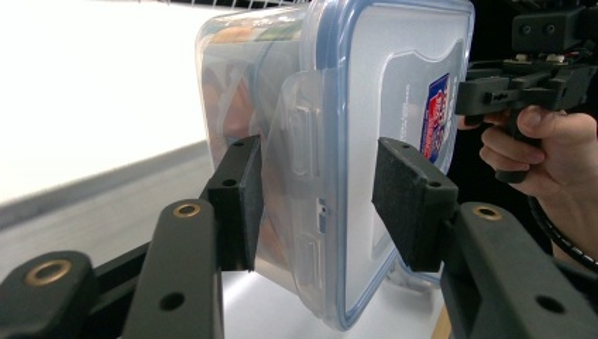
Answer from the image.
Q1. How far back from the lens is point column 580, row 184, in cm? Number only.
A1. 26.2

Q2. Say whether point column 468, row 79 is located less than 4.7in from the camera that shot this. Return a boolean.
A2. False

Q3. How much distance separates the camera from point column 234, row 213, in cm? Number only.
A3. 8.3

